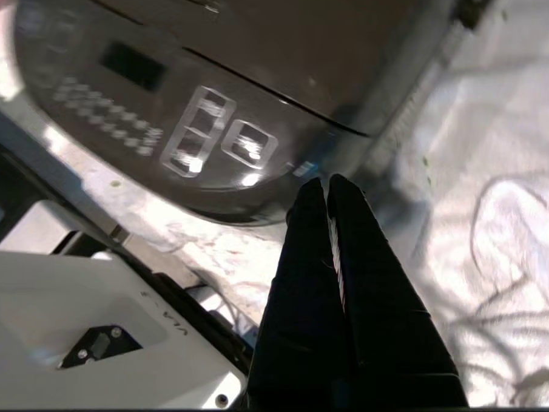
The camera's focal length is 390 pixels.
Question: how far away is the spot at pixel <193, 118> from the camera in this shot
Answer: 211 mm

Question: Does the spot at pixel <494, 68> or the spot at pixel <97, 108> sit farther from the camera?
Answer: the spot at pixel <494, 68>

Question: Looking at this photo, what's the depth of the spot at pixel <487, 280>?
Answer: 318 mm

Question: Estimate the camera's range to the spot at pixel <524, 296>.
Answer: 304 mm

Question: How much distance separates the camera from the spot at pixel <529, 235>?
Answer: 308 mm

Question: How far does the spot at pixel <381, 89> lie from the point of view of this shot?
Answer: 191 mm

